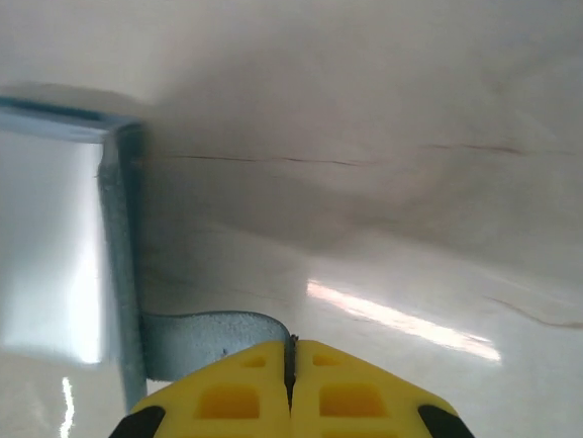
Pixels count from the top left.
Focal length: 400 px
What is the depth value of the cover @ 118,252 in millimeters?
The depth of the cover @ 118,252 is 142 millimetres.
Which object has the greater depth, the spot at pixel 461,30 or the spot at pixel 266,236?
Between the spot at pixel 266,236 and the spot at pixel 461,30, the one that lies farther from the camera is the spot at pixel 266,236.
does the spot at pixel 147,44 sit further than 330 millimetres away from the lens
No
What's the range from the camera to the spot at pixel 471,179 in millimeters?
In camera coordinates, the spot at pixel 471,179 has a depth of 114 millimetres.
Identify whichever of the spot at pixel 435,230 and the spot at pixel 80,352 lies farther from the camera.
Between the spot at pixel 80,352 and the spot at pixel 435,230, the one that lies farther from the camera is the spot at pixel 80,352.
